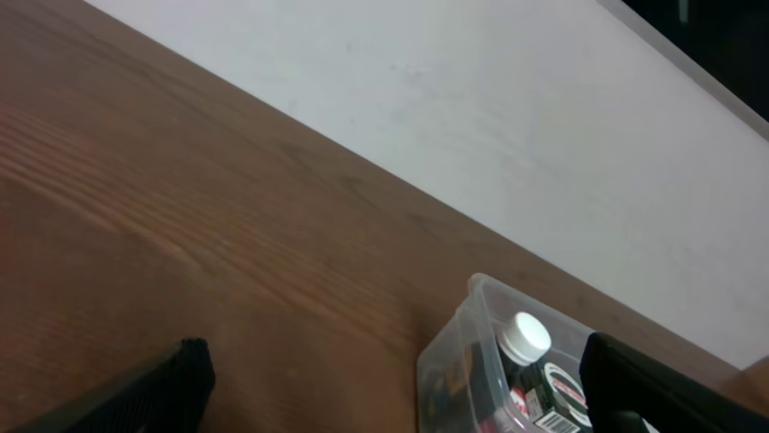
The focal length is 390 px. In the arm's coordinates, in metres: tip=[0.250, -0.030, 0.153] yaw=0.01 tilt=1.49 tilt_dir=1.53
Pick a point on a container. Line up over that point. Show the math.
Container: pixel (447, 360)
Where the gripper would land: below the picture
Error right in the picture ≈ 0.126 m
Error up in the picture ≈ 0.127 m
Picture right, in the arm's axes = (cos(yaw), sin(yaw)) = (cos(0.01), sin(0.01)) = (1.000, 0.010)
Picture up, in the arm's axes = (-sin(yaw), cos(yaw)) = (-0.010, 1.000)
Move = error right × picture right + error up × picture up = 0.126 × (1.000, 0.010) + 0.127 × (-0.010, 1.000) = (0.125, 0.128) m
Target = tip + move = (0.250, -0.030) + (0.125, 0.128) = (0.375, 0.098) m
Distance to move = √(0.125² + 0.128²) = 0.179 m
Lined up before moving (within 0.02 m)? 0.179 ≥ 0.02, so no
